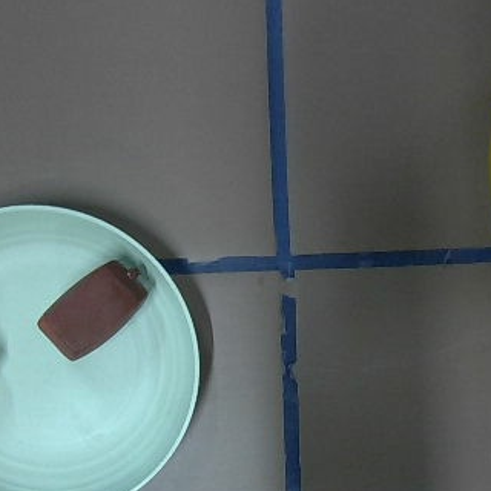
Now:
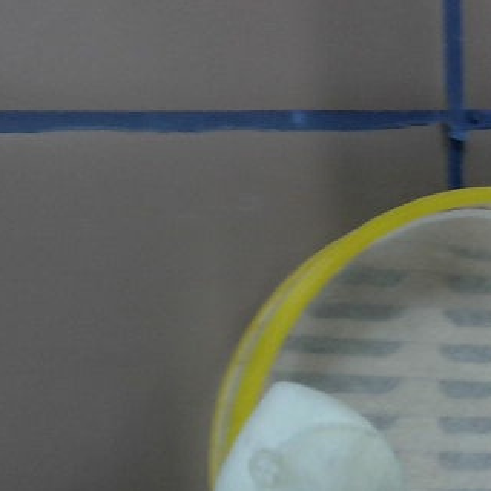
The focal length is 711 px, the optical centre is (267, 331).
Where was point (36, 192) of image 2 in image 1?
out of view
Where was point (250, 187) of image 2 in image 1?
out of view
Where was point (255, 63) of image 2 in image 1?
out of view
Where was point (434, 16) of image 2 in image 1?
out of view
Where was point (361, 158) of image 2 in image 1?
out of view
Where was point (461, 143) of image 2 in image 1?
out of view
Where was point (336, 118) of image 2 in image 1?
out of view
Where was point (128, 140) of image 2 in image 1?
out of view
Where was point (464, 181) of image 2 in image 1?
out of view
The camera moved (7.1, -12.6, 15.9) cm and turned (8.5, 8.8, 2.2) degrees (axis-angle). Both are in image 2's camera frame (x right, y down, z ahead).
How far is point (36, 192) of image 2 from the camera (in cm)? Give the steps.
Match in image 1: out of view, so can't triangulate
Depth: about 31.6 cm
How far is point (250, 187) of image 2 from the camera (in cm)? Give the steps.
Match in image 1: out of view, so can't triangulate
Depth: about 33.2 cm
